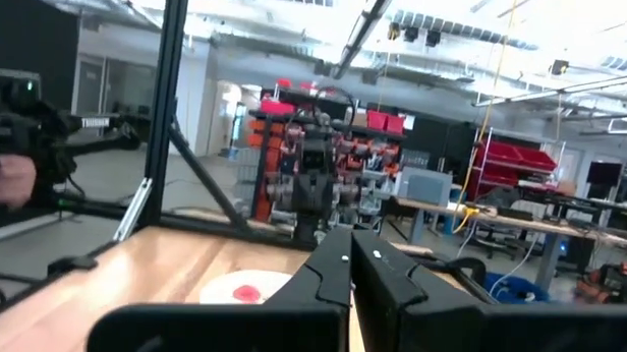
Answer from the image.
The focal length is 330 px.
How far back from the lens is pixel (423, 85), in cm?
~478.9 cm
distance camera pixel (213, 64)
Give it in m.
~4.749 m
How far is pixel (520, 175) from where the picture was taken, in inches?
~138.6 in
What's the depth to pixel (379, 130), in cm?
~236.0 cm
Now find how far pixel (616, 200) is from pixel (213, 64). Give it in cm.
~519.6 cm
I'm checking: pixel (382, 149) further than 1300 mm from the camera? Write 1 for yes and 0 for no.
1
